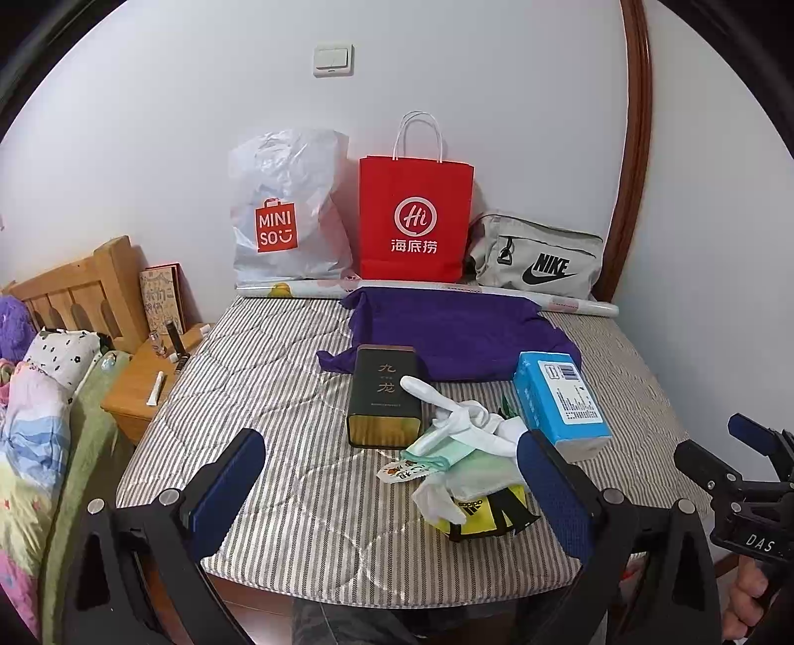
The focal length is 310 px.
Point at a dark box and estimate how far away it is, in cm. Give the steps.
Position in the image: (385, 392)
Edge pixels: (349, 396), (416, 399)
Size in the image = √((416 - 349)² + (399 - 396)²) = 67 px
Real size ≈ 7.3 cm
Depth = focal length × real size / size in the image = 310 × 7.3 / 67 = 33.8 cm
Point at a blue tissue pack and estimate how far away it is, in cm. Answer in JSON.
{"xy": [561, 397], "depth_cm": 33.9}
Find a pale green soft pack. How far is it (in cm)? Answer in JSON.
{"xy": [477, 472], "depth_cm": 26.8}
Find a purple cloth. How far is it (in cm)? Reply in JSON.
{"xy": [462, 333], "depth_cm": 53.5}
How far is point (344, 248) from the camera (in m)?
0.620
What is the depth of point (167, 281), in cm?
70.3
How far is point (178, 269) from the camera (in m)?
0.728
